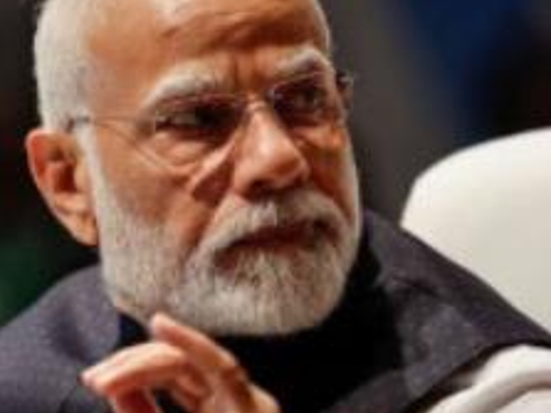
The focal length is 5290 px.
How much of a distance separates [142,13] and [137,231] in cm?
21

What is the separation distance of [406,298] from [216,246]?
7.4 inches

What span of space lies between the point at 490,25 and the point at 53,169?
690 centimetres

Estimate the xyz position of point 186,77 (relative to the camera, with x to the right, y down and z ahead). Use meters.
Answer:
(-0.08, -0.11, 4.54)

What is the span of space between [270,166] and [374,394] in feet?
0.70

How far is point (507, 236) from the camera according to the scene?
5.05 metres

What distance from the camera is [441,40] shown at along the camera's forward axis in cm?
1204

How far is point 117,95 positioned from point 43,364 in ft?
1.60

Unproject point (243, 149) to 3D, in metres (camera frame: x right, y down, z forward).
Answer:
(-0.03, -0.05, 4.52)

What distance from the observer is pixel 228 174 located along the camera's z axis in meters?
4.55

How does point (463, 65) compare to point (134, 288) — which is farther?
point (463, 65)

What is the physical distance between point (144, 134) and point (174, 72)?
10cm

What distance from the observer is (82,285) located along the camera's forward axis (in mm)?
5283

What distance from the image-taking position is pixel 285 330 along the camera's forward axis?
451 cm

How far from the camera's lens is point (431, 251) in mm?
4775

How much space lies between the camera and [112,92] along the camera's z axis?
4.70 m

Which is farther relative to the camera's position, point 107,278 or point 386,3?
point 386,3

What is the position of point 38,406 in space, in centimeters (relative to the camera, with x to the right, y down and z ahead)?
(-22, 19, 498)

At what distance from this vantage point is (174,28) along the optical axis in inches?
180

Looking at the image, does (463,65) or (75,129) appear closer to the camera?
(75,129)

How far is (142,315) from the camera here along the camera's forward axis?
190 inches
